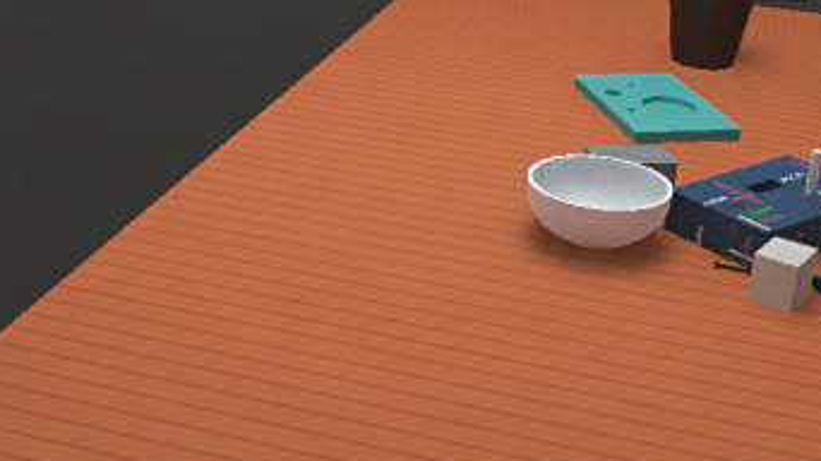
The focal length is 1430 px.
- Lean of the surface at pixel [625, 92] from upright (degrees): 89
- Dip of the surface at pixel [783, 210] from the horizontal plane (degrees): 0
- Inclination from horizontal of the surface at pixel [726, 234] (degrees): 90
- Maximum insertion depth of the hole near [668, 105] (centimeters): 0.5
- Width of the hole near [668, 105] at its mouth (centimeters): 4.5
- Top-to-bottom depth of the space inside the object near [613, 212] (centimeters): 3.7
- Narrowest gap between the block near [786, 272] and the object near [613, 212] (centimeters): 6.9
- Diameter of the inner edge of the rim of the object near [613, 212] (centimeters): 9.0
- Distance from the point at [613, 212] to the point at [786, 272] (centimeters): 11.1
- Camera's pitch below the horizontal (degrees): 24
